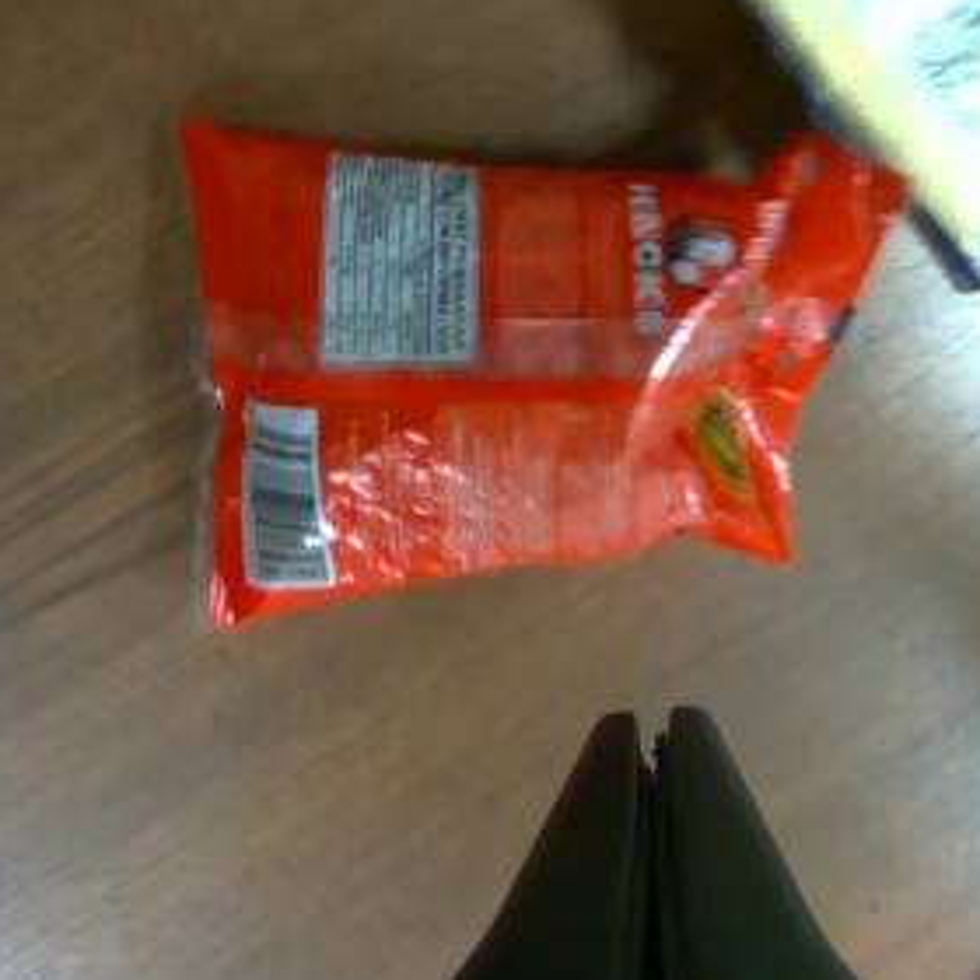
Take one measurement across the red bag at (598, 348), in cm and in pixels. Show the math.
Actual size: about 13.8 cm
Opposite edges: (211, 372), (833, 335)
Size in pixels = sqrt((833 - 211)^2 + (372 - 335)^2) = 623 px
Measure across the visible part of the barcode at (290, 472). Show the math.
Actual size: about 3.9 cm
Opposite edges: (290, 407), (290, 586)
Size in pixels = 586 - 407 = 179 px
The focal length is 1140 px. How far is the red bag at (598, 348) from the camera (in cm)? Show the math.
Distance = focal length * actual size / size in pixels = 1140 * 13.8 / 623 = 25.3 cm
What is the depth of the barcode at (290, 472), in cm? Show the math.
Distance = focal length * actual size / size in pixels = 1140 * 3.9 / 179 = 24.8 cm
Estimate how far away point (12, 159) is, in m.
0.229
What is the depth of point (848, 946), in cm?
37.2
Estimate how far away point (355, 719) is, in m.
0.289
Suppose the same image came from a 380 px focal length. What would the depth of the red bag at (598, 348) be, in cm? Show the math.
Distance = focal length * actual size / size in pixels = 380 * 13.8 / 623 = 8.4 cm
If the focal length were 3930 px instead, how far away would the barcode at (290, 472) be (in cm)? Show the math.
Distance = focal length * actual size / size in pixels = 3930 * 3.9 / 179 = 85.6 cm
